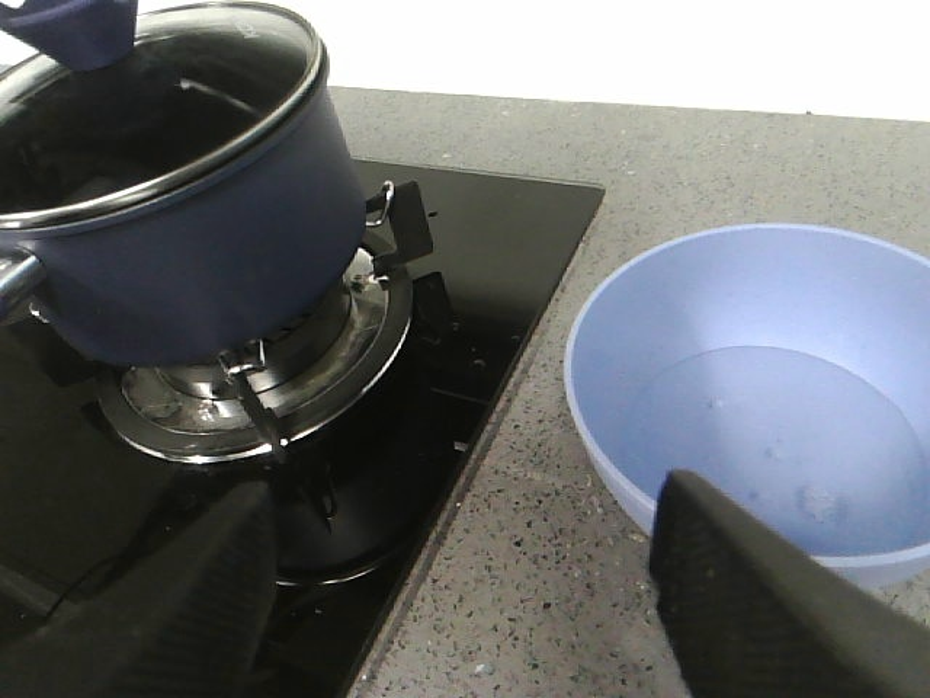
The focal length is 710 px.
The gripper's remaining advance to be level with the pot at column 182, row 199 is 157 millimetres.
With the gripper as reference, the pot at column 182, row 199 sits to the left.
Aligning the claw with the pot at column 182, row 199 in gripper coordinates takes 100 millimetres to the left and 26 millimetres up.
